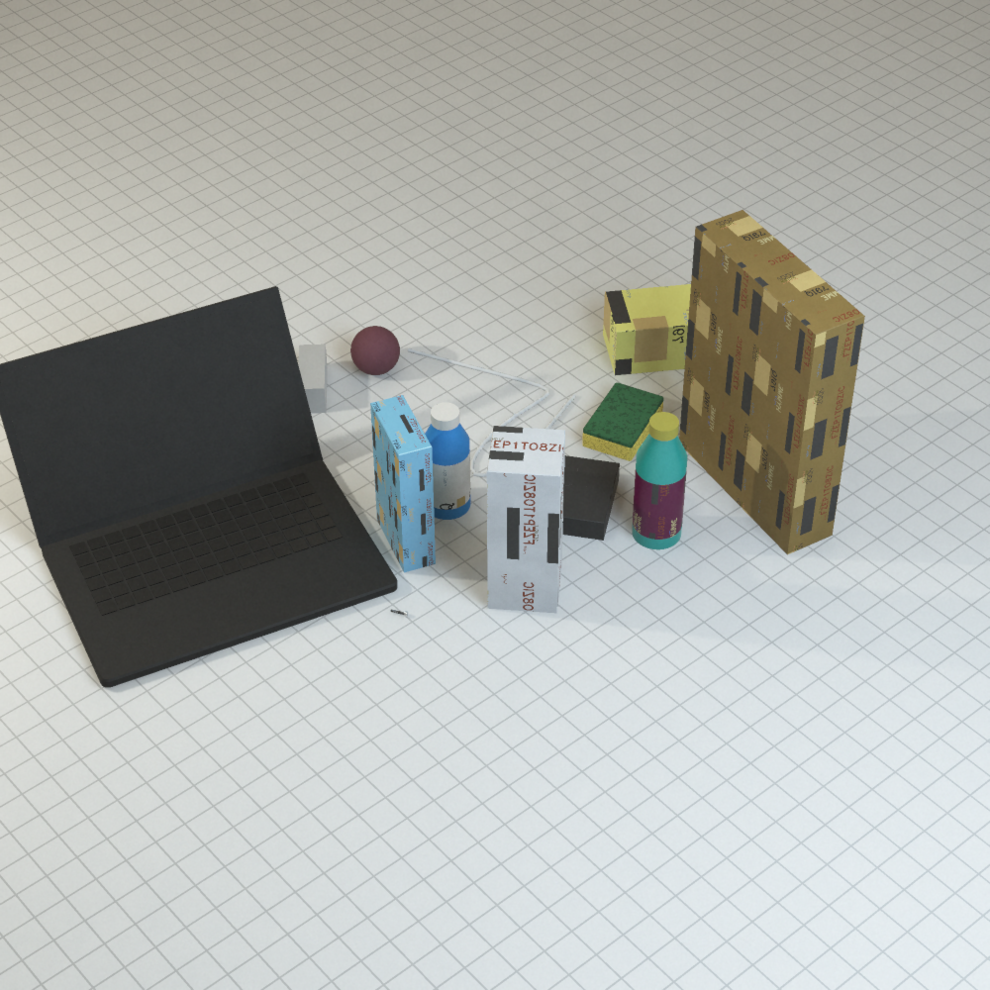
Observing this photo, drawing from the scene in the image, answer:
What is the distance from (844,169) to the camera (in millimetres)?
2711

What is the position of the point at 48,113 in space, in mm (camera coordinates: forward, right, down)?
(2814, -603, -515)

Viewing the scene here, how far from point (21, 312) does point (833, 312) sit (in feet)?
3.333

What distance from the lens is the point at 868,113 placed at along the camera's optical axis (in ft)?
9.215

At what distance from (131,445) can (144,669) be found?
0.270m

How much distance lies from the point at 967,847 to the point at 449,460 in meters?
0.654

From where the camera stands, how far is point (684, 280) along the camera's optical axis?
253.8 centimetres

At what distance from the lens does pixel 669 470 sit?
212.2cm

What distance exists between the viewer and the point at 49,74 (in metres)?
2.886

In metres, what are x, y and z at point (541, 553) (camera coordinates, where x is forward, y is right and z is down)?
(2.073, 0.046, 0.058)

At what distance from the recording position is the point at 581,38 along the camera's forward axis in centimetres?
295.3

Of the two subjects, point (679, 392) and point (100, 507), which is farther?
point (679, 392)

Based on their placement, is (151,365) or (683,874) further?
(151,365)

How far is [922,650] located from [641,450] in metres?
0.346

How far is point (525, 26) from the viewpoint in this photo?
2.977 meters

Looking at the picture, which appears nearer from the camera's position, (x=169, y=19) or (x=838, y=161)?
(x=838, y=161)

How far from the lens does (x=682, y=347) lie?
7.847ft
